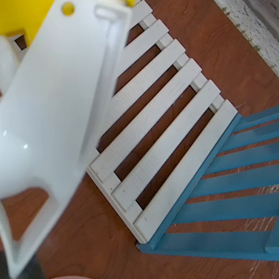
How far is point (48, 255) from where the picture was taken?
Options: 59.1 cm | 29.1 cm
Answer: 29.1 cm
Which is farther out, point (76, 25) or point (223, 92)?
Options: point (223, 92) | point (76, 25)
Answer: point (223, 92)
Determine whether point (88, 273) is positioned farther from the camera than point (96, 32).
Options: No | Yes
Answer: Yes
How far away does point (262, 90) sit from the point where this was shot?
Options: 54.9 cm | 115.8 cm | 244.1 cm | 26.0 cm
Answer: 54.9 cm
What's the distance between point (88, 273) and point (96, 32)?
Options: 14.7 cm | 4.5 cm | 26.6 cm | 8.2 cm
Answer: 26.6 cm
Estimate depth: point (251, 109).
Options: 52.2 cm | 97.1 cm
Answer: 52.2 cm
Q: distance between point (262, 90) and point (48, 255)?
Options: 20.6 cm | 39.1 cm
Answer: 39.1 cm
